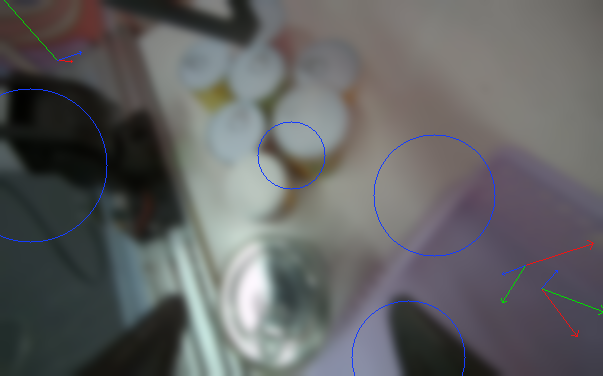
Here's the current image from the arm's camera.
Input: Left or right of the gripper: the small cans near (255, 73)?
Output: Left
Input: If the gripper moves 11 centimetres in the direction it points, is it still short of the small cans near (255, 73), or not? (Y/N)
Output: Y
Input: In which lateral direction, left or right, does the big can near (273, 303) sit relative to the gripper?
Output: Left
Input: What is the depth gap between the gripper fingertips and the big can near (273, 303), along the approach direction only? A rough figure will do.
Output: 5 centimetres
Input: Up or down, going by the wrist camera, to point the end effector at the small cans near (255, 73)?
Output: Up
